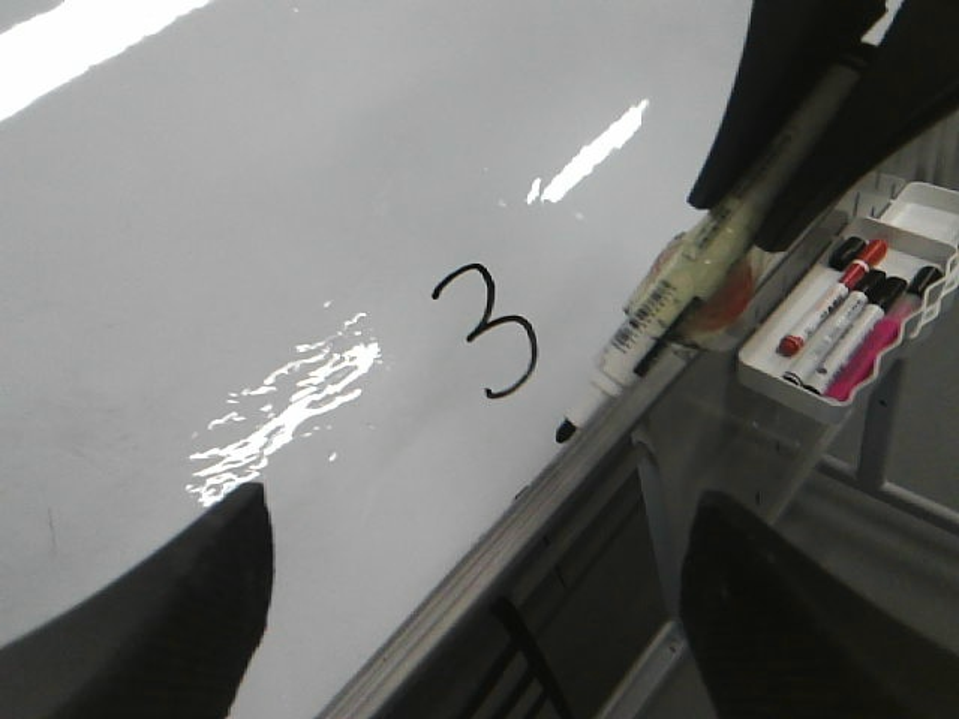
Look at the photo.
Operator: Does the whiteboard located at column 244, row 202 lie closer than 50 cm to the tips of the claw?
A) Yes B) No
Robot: A
